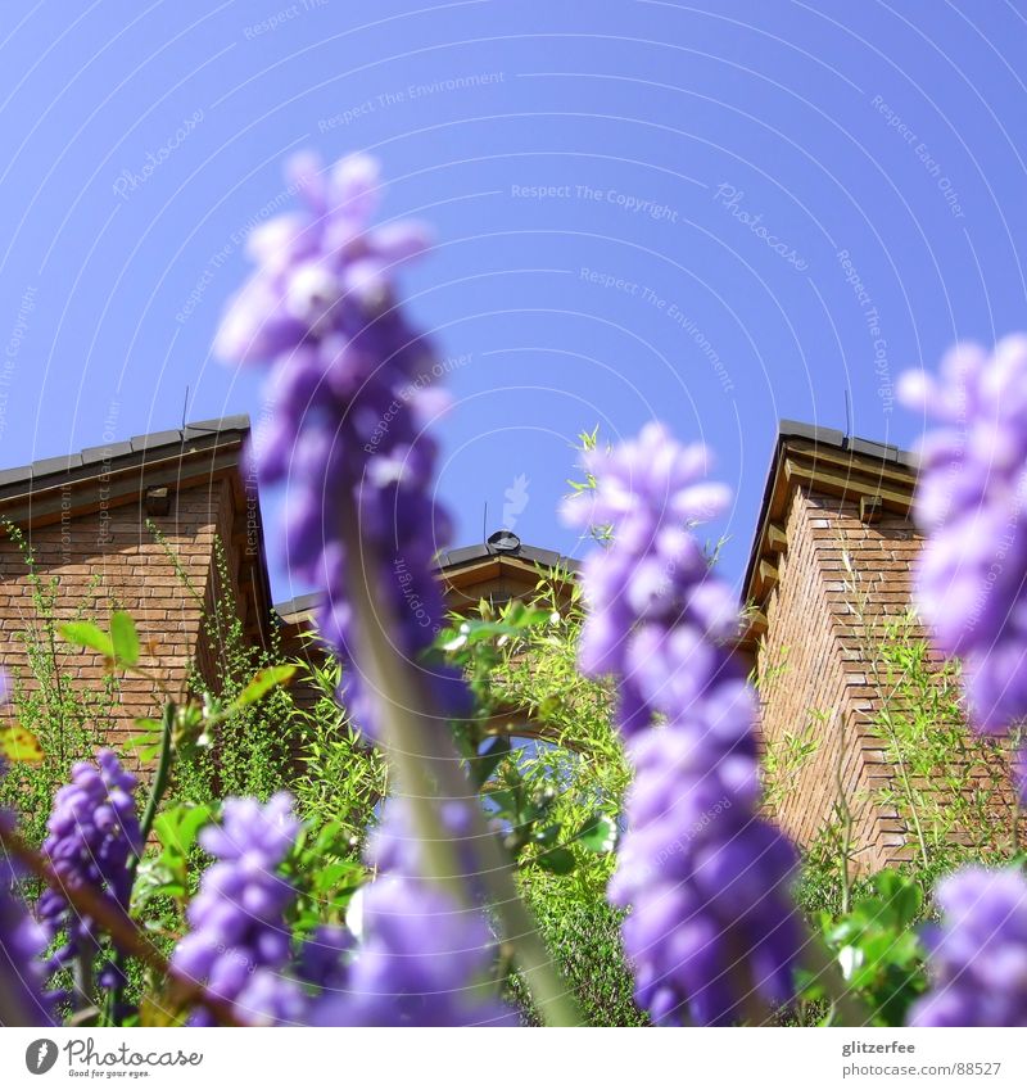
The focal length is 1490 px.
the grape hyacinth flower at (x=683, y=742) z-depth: 14.1 cm.
